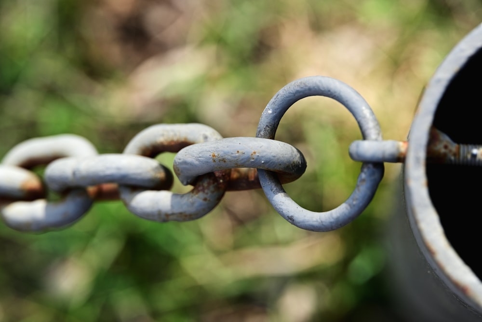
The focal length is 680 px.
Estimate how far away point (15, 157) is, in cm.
31.3
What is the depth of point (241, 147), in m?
0.235
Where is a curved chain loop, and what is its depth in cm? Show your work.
Pixel: (366, 172)
Edge pixels: (315, 76), (325, 230)
Apparent size = sqrt((325 - 315)**2 + (230 - 76)**2) = 154 px
Physical size ~ 5.3 cm
Distance from the camera = focal length * physical size / apparent size = 680 * 5.3 / 154 = 23.4 cm
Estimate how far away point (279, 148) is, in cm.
23.7
